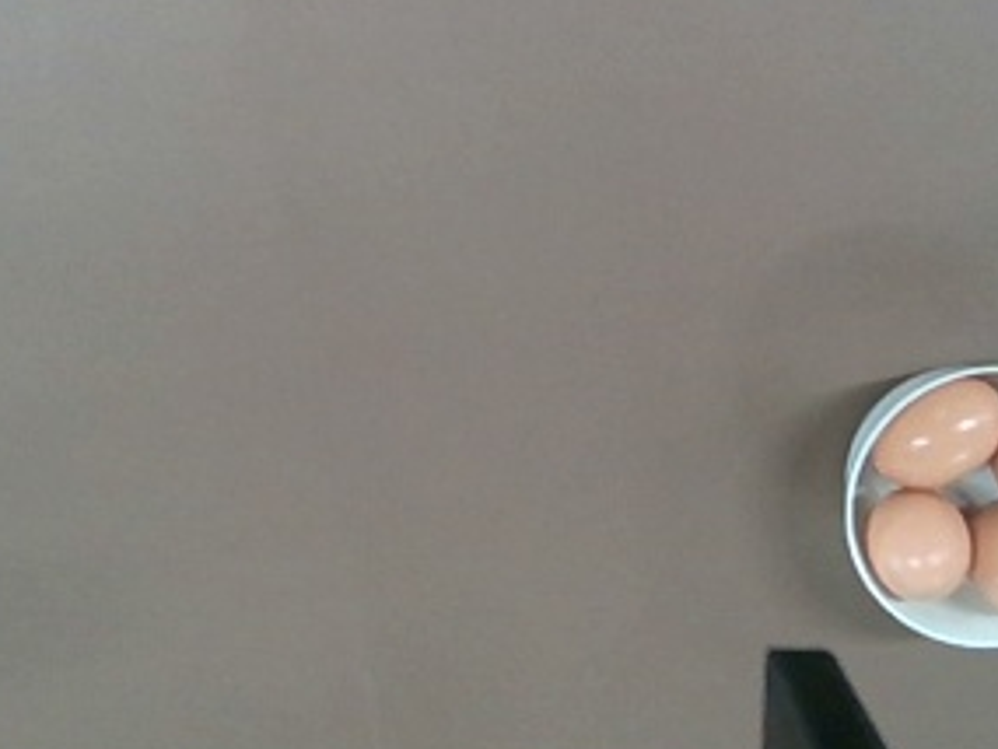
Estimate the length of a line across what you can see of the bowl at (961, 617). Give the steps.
True span ≈ 11.4 cm
Opposite edges: (992, 365), (992, 645)
Span in the image = 645 - 365 = 280 px
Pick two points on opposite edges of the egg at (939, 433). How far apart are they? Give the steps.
True span ≈ 3.5 cm
Opposite edges: (919, 397), (961, 473)
Span in the image = √((961 - 919)² + (473 - 397)²) = 87 px
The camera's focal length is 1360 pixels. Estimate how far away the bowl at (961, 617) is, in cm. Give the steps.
Distance = focal length · true span / span in the image = 1360 · 11.4 / 280 = 55.4 cm
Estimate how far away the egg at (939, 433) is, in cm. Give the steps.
Distance = focal length · true span / span in the image = 1360 · 3.5 / 87 = 54.7 cm
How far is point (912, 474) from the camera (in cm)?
55.1
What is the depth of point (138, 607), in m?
0.606
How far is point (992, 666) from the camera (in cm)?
59.8
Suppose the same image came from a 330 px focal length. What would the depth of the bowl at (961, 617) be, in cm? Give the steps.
Distance = focal length · true span / span in the image = 330 · 11.4 / 280 = 13.4 cm
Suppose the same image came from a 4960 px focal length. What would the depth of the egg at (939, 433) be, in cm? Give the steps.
Distance = focal length · true span / span in the image = 4960 · 3.5 / 87 = 199.5 cm
